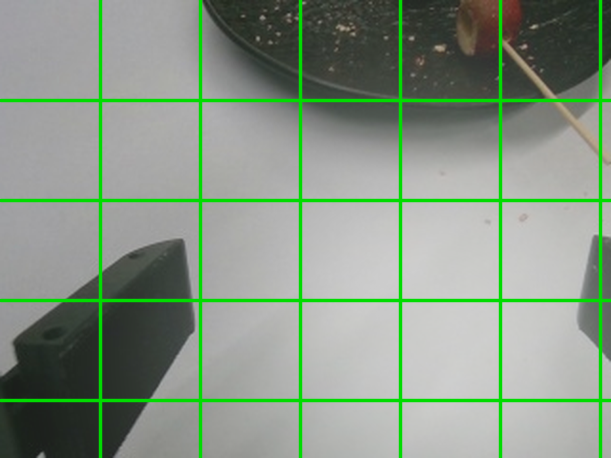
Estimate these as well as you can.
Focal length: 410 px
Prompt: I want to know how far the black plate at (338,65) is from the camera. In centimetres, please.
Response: Roughly 17 cm from the viewpoint.

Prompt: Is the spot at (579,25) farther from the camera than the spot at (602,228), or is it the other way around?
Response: the spot at (579,25)

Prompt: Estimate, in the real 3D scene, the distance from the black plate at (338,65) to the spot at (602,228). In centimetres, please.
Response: Somewhere around 12 cm.

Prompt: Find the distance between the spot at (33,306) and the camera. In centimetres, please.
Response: The spot at (33,306) sits about 13 cm away.

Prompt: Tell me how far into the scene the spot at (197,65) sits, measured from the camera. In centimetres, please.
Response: 20 cm or so.

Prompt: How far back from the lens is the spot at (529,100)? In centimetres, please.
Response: Roughly 15 cm.

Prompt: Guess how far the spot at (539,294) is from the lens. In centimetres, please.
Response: Maybe 13 cm.

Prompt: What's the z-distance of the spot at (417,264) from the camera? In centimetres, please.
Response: Looks like 14 cm.

